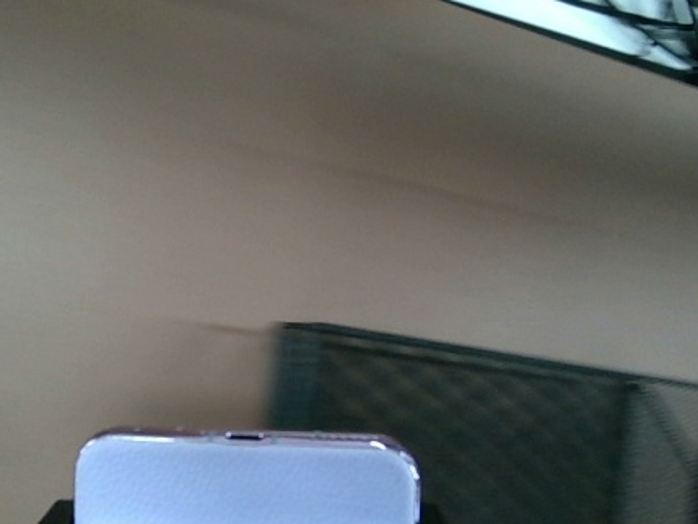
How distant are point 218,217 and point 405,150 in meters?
0.122

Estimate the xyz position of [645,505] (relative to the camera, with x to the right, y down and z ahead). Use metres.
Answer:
(0.182, 0.151, 0.396)

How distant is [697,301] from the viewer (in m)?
0.450

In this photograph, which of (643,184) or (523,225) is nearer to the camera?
(523,225)

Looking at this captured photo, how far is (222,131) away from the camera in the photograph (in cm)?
35.3

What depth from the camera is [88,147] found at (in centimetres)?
32.8

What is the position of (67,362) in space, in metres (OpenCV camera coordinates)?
(-0.146, 0.052, 0.312)

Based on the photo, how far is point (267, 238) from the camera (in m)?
0.355

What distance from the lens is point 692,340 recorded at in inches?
17.50

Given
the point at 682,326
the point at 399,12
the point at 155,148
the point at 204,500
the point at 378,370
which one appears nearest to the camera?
the point at 204,500

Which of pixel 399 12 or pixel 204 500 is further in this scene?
pixel 399 12

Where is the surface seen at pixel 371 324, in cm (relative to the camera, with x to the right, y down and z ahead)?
(1.3, 3.7, 37.0)

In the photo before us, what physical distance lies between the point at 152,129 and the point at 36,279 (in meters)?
0.101

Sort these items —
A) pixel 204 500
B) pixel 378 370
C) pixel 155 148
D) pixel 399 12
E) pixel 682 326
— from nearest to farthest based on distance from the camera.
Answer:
1. pixel 204 500
2. pixel 155 148
3. pixel 378 370
4. pixel 399 12
5. pixel 682 326

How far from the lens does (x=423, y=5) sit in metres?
0.405

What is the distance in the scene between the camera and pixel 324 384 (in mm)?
355

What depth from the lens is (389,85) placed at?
391 mm

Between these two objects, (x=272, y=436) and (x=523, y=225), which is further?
(x=523, y=225)

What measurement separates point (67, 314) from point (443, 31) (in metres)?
0.282

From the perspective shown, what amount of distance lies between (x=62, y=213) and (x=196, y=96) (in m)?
0.098

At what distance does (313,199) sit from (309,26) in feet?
0.339

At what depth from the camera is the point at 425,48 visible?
40.2 cm

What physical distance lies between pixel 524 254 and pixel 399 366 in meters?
0.111
